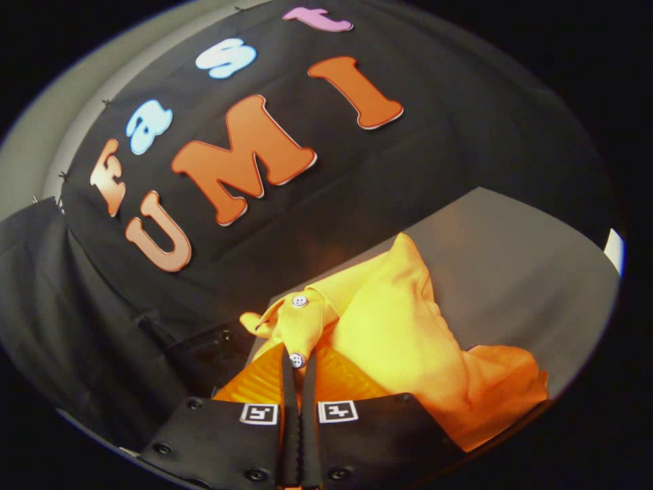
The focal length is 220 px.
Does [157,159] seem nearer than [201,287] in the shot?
Yes

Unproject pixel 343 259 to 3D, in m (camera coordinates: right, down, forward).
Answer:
(0.052, 0.051, 0.683)

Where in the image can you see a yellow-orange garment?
(395, 327)

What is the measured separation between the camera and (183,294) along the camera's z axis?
803mm

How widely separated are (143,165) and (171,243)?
0.362 metres

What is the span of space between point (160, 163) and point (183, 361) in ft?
3.411

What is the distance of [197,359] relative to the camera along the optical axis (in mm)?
848

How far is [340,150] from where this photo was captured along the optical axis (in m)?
0.541

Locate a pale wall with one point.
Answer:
[62, 116]

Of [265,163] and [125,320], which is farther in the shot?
[125,320]

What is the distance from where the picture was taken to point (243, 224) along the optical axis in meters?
0.630

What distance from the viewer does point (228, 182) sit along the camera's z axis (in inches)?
22.42

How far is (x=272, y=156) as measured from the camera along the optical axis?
0.541 m

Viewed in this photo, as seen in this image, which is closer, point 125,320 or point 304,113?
point 304,113

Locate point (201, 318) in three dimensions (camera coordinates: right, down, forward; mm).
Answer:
(-585, 396, 879)

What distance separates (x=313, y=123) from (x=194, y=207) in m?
0.458

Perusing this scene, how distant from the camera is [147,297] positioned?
777mm

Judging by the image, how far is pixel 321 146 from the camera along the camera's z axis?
536 millimetres

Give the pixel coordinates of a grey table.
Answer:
(511, 273)

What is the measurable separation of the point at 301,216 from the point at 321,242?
0.108m
